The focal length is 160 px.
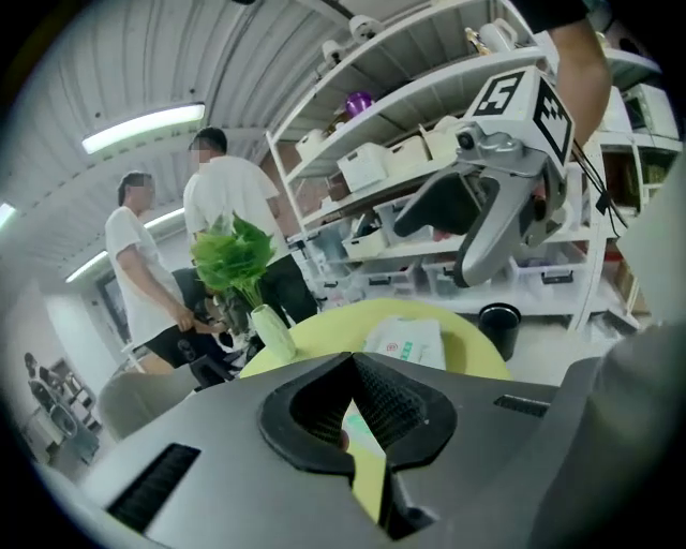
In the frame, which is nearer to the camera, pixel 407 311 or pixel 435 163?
pixel 407 311

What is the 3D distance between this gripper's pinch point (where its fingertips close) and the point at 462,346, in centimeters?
20.4

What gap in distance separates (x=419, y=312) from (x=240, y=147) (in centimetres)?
372.8

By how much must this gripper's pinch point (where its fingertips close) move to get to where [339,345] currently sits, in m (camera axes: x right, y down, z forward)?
(-0.022, 0.095, 0.201)

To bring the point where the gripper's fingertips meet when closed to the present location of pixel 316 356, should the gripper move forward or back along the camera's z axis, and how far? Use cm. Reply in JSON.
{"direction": "forward", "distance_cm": 19.1}

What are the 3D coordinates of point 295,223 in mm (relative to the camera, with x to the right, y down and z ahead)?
(-902, -869, 2723)

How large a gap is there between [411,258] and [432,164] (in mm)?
639

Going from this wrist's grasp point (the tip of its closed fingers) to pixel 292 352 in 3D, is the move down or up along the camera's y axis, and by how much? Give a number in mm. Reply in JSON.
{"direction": "down", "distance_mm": 113}

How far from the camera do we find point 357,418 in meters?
0.142

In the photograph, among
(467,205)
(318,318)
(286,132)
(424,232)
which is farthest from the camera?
(286,132)

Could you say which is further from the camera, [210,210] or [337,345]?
[210,210]

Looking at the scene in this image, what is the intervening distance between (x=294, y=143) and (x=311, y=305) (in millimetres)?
1678

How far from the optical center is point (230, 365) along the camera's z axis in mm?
1321

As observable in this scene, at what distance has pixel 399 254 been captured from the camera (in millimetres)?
1023

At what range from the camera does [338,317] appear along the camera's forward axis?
0.414m

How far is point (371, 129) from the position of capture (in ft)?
2.833

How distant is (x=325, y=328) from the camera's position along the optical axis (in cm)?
38.6

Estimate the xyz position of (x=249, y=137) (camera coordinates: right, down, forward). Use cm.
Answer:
(-158.9, -221.0, 194.9)

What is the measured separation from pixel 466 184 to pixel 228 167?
1013mm

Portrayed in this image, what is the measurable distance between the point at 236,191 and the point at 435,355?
3.274 feet

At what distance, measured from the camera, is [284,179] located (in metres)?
1.357

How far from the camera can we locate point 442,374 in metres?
0.063

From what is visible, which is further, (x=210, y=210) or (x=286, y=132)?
(x=286, y=132)

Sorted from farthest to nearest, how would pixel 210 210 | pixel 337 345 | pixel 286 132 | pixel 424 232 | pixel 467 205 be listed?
pixel 286 132 > pixel 424 232 > pixel 210 210 > pixel 337 345 > pixel 467 205

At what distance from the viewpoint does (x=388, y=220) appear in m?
0.966

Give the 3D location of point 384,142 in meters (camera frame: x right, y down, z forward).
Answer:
(0.329, -1.137, 1.164)

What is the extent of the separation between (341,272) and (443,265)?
0.835m
